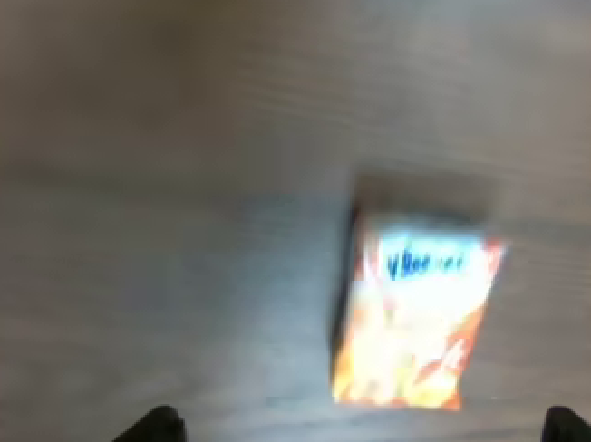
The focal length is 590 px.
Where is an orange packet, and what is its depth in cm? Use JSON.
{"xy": [423, 269], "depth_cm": 21.8}
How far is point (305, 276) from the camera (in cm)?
24.3
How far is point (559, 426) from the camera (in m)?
0.09
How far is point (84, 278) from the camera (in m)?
0.24
